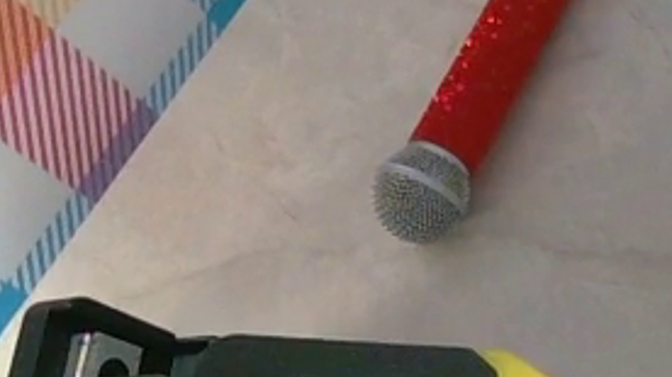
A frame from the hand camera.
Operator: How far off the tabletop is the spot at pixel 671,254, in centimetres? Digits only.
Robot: 0.0
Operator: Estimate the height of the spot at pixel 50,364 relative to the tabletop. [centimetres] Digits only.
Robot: 29.1
